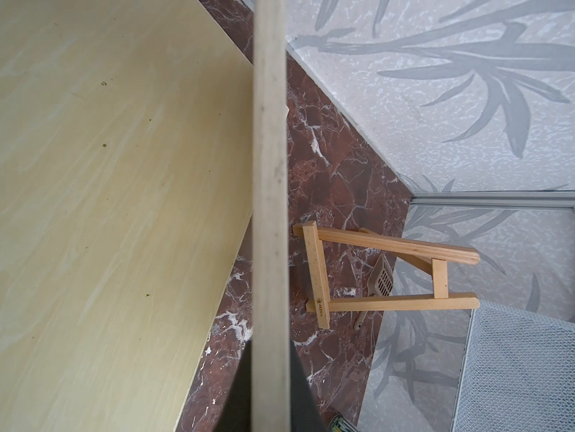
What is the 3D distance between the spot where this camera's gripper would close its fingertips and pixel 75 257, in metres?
0.205

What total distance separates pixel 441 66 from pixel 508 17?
0.299 ft

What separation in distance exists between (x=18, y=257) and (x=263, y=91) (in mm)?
236

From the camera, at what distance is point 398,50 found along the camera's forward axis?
1.360 ft

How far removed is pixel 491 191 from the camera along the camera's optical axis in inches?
27.42

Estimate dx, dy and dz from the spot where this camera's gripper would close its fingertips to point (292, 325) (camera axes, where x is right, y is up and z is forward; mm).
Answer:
(16, -153, 387)

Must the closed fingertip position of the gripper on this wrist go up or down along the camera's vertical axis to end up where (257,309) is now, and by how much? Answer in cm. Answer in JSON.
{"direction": "up", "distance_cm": 2.8}

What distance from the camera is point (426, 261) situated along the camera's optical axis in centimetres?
40.6

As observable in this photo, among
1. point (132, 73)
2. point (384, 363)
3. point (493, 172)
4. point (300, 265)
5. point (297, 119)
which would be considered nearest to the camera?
point (132, 73)

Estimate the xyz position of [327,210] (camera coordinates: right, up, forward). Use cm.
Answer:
(8.4, 1.2, 53.0)

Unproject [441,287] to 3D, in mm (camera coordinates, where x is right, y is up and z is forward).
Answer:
(231, -101, 385)

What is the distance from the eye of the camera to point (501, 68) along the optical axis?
39.7 centimetres

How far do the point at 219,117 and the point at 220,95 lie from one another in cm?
2.9

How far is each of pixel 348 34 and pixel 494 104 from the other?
0.938 feet

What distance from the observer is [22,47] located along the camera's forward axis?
0.591 feet

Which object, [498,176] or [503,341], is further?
[498,176]

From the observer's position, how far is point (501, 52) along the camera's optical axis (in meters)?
0.376

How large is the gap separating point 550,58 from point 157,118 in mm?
531

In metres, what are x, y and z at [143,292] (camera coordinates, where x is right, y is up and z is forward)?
(-0.146, -0.072, 0.234)

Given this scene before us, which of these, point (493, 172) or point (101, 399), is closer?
point (101, 399)

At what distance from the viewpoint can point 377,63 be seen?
446mm

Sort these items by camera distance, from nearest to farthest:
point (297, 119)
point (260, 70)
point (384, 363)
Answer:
1. point (260, 70)
2. point (297, 119)
3. point (384, 363)

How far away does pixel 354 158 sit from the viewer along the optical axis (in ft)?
1.903

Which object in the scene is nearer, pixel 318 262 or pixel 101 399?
pixel 101 399

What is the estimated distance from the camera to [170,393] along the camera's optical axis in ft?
0.810

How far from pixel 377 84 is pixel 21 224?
553 mm

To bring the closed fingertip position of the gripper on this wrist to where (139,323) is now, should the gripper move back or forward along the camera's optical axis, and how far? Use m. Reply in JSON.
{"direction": "forward", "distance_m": 0.135}
